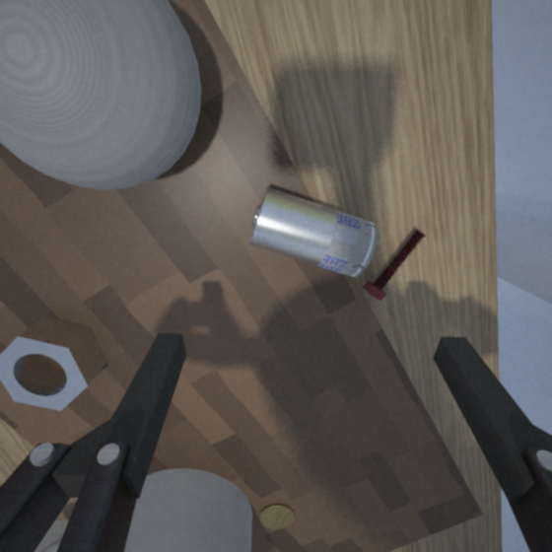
**Am I to the right of the bolt at (x=392, y=267), meaning I should slide left?**
nope

**depth of the ball at (x=97, y=89)**
7.8 cm, roughly.

**Moving forward 2 cm along where it's aimed, does the hand stay short of the bolt at (x=392, y=267)?**
yep

